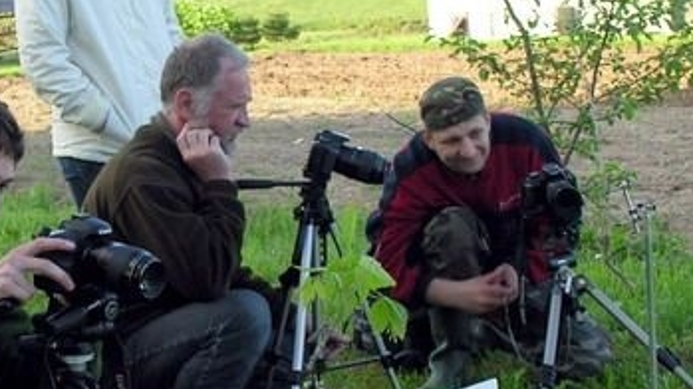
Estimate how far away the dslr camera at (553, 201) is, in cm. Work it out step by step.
Edges: (556, 164), (556, 230)
Physical span ≈ 20.5 cm
Span in the image = 230 - 164 = 66 px
Focal length ≈ 1430 px
Distance from the camera = focal length × physical span / span in the image = 1430 × 20.5 / 66 = 444.2 cm
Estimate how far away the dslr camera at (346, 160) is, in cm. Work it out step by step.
Edges: (304, 165), (389, 165)
Physical span ≈ 26.0 cm
Span in the image = 389 - 304 = 85 px
Distance from the camera = focal length × physical span / span in the image = 1430 × 26.0 / 85 = 437.4 cm
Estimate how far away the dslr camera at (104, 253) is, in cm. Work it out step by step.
Edges: (47, 229), (152, 301)
Physical span ≈ 25.9 cm
Span in the image = √((152 - 47)² + (301 - 229)²) = 127 px
Distance from the camera = focal length × physical span / span in the image = 1430 × 25.9 / 127 = 291.6 cm
